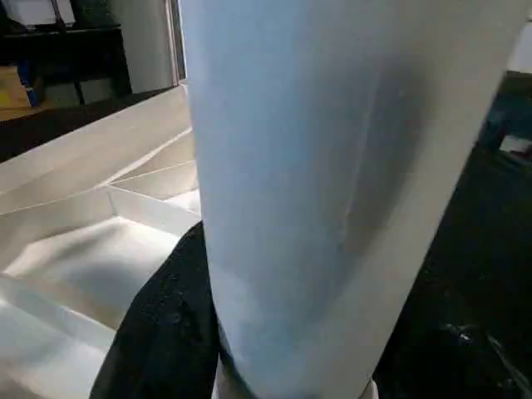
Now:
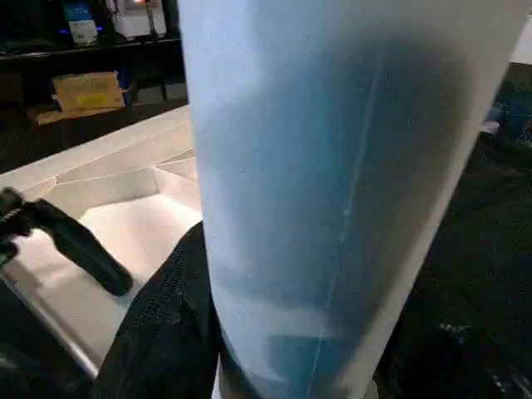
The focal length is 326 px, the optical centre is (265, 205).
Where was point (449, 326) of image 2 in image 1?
on the gripper
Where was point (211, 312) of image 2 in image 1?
on the gripper
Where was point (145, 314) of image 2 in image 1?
on the gripper
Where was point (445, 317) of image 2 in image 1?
on the gripper
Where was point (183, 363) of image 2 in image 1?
on the gripper
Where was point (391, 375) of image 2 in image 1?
on the gripper
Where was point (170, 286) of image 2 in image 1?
on the gripper
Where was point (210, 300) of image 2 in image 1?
on the gripper
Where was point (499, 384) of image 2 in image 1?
on the gripper
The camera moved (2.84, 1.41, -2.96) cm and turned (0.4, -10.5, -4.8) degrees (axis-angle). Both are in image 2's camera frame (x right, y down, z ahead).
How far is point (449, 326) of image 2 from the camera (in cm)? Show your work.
Match in image 1: it moves with the camera, so can't triangulate
Estimated depth ~ 6.3 cm
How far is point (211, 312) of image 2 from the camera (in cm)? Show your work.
Match in image 1: it moves with the camera, so can't triangulate
Estimated depth ~ 7.1 cm
